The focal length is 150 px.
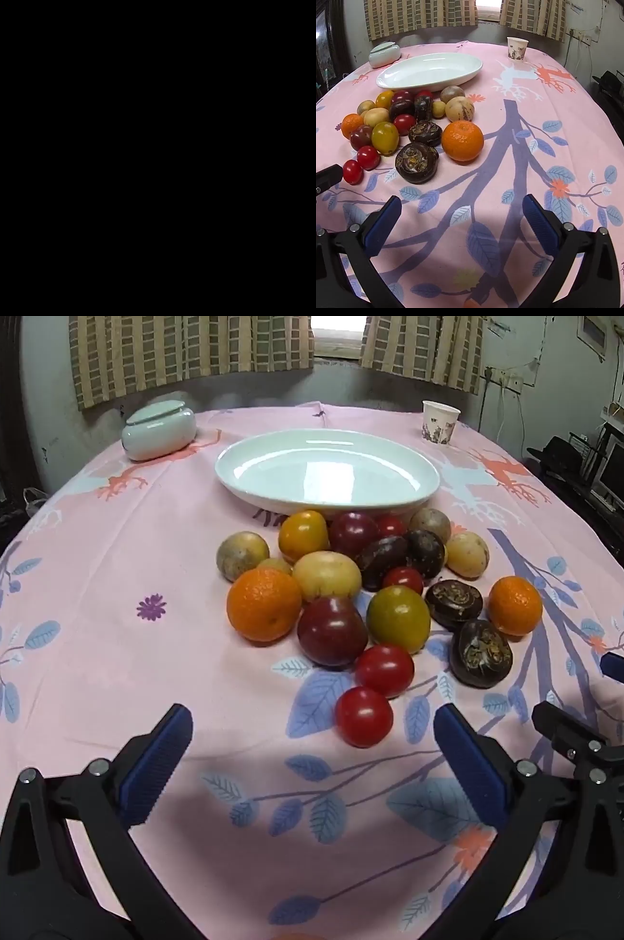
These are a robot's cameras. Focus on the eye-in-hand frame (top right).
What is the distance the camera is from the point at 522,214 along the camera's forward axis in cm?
13.1

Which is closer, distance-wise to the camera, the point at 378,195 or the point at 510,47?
the point at 378,195

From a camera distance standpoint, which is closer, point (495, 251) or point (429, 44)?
point (495, 251)

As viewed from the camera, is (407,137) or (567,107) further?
(567,107)

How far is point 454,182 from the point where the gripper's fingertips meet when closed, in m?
0.03

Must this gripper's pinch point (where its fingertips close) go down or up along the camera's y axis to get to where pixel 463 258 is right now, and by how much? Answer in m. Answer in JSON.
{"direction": "down", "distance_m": 0.055}

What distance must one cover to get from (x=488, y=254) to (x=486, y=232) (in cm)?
2.1

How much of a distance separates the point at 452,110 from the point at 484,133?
52mm

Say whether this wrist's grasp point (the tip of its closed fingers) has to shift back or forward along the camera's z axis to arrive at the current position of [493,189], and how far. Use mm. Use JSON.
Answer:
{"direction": "forward", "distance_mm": 20}

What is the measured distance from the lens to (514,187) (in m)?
0.15

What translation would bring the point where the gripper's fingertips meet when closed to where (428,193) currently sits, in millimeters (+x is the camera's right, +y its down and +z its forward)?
(-37, 3, 14)

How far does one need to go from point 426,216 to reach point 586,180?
20.3 centimetres

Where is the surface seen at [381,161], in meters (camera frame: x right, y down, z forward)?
(-0.115, 0.010, 0.165)

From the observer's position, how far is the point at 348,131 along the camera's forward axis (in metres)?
0.17

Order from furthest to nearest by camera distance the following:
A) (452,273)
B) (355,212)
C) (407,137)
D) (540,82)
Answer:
1. (540,82)
2. (407,137)
3. (355,212)
4. (452,273)

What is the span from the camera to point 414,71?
13.04 inches

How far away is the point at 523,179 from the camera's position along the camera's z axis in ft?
0.51

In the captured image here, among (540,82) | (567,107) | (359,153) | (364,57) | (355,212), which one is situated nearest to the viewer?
(355,212)

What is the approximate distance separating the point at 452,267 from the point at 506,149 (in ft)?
0.48

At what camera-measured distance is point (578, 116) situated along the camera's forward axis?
0.22 meters

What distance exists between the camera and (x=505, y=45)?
854 millimetres

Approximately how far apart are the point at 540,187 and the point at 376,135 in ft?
0.68

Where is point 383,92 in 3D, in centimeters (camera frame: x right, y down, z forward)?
(-15.6, -11.2, 21.3)

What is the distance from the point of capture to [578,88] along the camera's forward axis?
0.968 ft

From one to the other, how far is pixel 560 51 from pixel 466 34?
732 mm

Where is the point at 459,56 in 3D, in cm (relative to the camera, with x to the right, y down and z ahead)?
(-2.5, -28.2, 35.0)

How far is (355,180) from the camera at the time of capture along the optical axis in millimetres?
136
